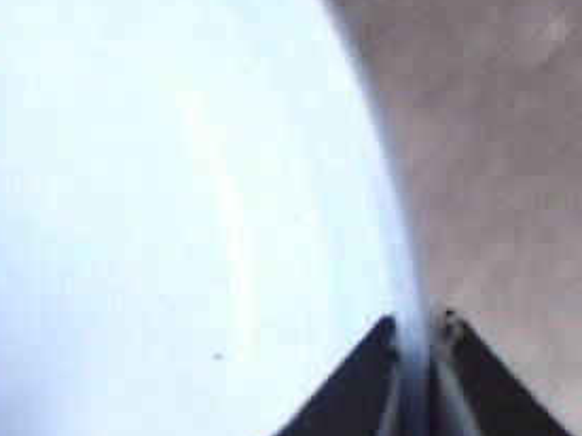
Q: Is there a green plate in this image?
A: No.
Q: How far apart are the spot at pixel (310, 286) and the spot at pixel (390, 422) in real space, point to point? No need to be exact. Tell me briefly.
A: Estimated: 7 cm.
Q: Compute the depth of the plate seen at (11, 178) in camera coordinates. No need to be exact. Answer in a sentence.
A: That's 20 cm.
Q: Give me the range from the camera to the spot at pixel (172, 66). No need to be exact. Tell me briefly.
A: About 18 cm.
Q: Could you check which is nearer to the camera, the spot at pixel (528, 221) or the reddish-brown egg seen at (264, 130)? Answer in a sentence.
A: I can't find the reddish-brown egg in this picture.
